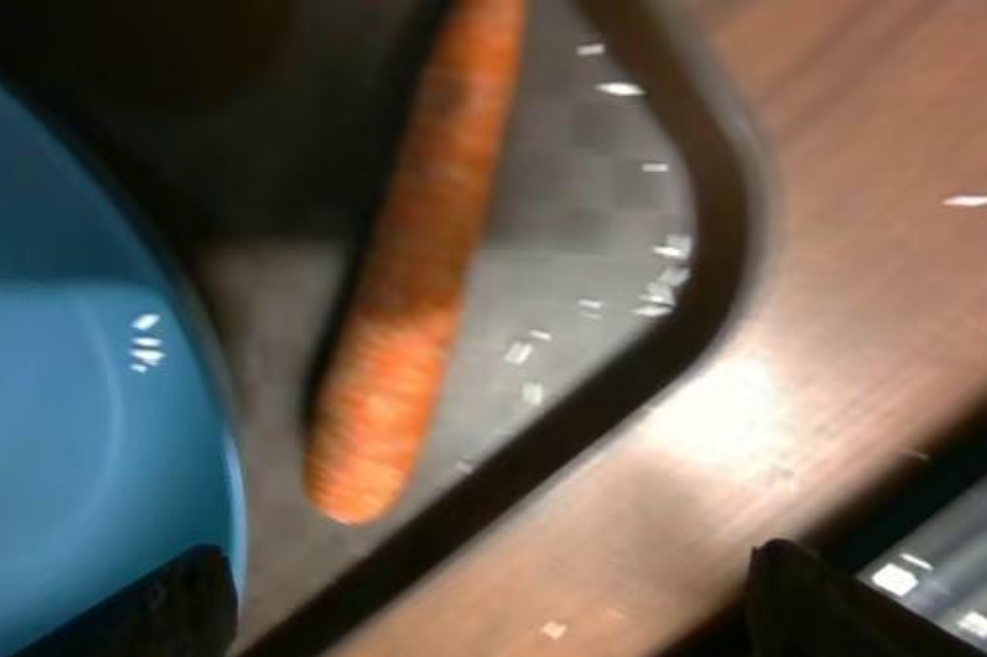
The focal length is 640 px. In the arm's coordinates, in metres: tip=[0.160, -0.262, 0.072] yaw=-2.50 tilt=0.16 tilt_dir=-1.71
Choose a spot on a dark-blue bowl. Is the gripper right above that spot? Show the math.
Dark-blue bowl: at (16, 390)
Where the gripper would land: (449, 381)
Error right in the image ≈ -0.107 m
Error up in the image ≈ 0.002 m
Image right, in the arm's axes = (cos(yaw), sin(yaw)) = (cos(-2.50), sin(-2.50)) = (-0.801, -0.598)
Image up, in the arm's axes = (-sin(yaw), cos(yaw)) = (0.598, -0.801)
Move = error right * image right + error up * image up = -0.107 * (-0.801, -0.598) + 0.002 * (0.598, -0.801) = (0.087, 0.062) m
Target = tip + move = (0.160, -0.262) + (0.087, 0.062) = (0.247, -0.200) m
Distance to move = sqrt(0.087^2 + 0.062^2) = 0.107 m
Lined up (within 0.02 m)? 0.107 >= 0.02, so no
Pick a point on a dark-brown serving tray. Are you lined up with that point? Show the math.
Dark-brown serving tray: at (714, 254)
Where the gripper would land: (449, 381)
Error right in the image ≈ 0.066 m
Error up in the image ≈ 0.035 m
Image right, in the arm's axes = (cos(yaw), sin(yaw)) = (cos(-2.50), sin(-2.50)) = (-0.801, -0.598)
Image up, in the arm's axes = (-sin(yaw), cos(yaw)) = (0.598, -0.801)
Move = error right * image right + error up * image up = 0.066 * (-0.801, -0.598) + 0.035 * (0.598, -0.801) = (-0.032, -0.068) m
Target = tip + move = (0.160, -0.262) + (-0.032, -0.068) = (0.128, -0.330) m
Distance to move = sqrt((-0.032)^2 + (-0.068)^2) = 0.075 m
Lined up (within 0.02 m)? 0.075 >= 0.02, so no
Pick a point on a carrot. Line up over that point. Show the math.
Carrot: at (404, 310)
Where the gripper would land: (449, 381)
Error right in the image ≈ -0.011 m
Error up in the image ≈ 0.025 m
Image right, in the arm's axes = (cos(yaw), sin(yaw)) = (cos(-2.50), sin(-2.50)) = (-0.801, -0.598)
Image up, in the arm's axes = (-sin(yaw), cos(yaw)) = (0.598, -0.801)
Move = error right * image right + error up * image up = -0.011 * (-0.801, -0.598) + 0.025 * (0.598, -0.801) = (0.024, -0.013) m
Target = tip + move = (0.160, -0.262) + (0.024, -0.013) = (0.184, -0.275) m
Distance to move = sqrt(0.024^2 + (-0.013)^2) = 0.027 m
Already lined up (within 0.02 m)? 0.027 >= 0.02, so no
